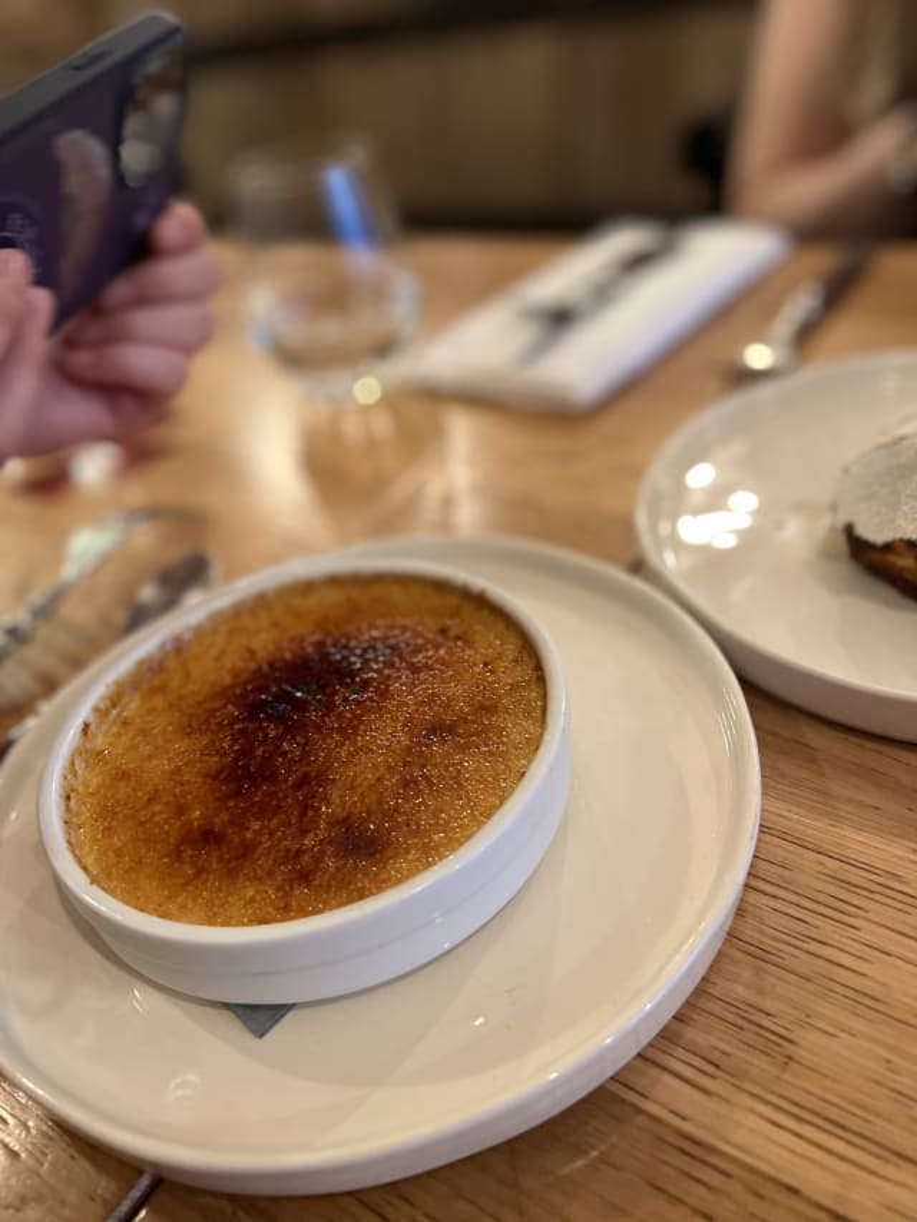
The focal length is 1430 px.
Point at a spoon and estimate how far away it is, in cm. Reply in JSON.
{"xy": [798, 318], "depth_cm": 56.8}
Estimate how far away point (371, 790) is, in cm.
36.4
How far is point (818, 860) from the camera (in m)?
0.365
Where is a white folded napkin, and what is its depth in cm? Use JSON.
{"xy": [606, 330], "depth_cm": 58.0}
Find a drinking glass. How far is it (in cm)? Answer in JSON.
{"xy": [324, 264], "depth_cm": 61.1}
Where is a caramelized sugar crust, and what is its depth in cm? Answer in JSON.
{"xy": [305, 751], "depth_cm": 37.6}
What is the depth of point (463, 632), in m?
0.399
